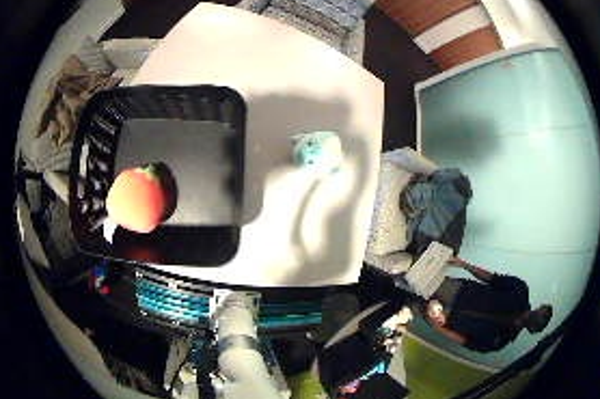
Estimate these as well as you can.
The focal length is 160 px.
Q: Grasp planning: width of the pale teal plush toy in millimetres?
A: Best guess: 111mm.
Q: Depth reading at the pale teal plush toy in millimetres?
A: I'd estimate 351mm.
Q: Along the viewing direction, how far away is the black basket in millimetres?
A: About 309mm from the camera.
